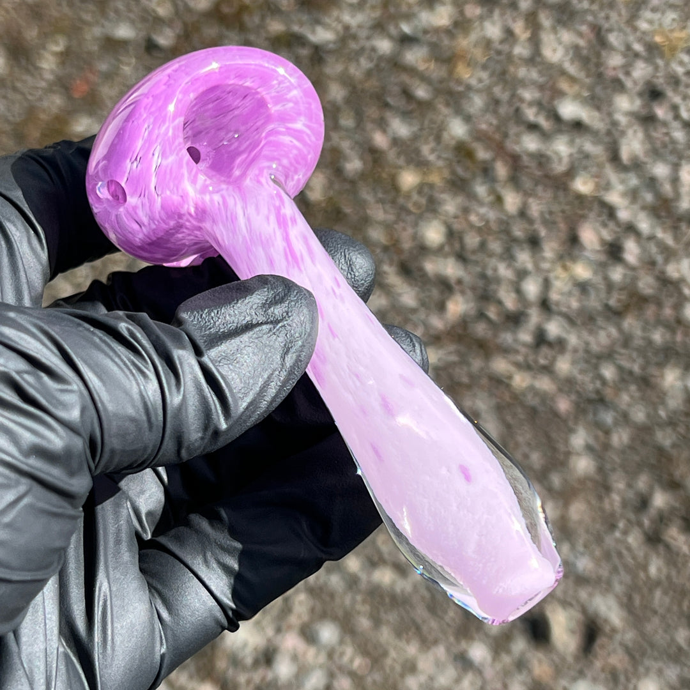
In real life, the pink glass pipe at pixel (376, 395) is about 103 mm long.
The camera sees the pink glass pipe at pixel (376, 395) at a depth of 173 mm.
